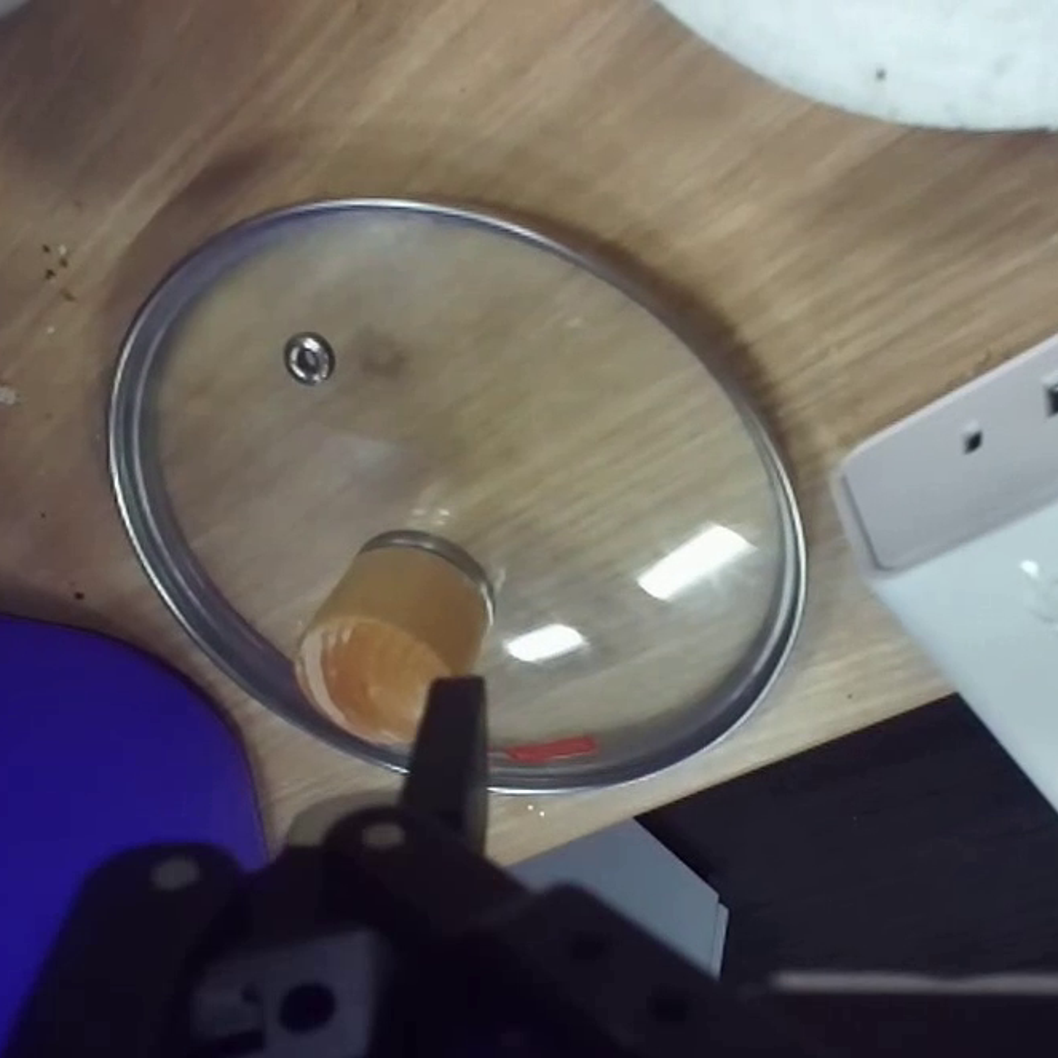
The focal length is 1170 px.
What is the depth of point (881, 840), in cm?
146.8
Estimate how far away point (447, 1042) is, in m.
0.10
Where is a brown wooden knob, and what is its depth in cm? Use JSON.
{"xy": [399, 624], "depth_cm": 23.3}
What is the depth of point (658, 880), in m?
1.52
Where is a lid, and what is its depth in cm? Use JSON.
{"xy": [449, 473], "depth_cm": 27.2}
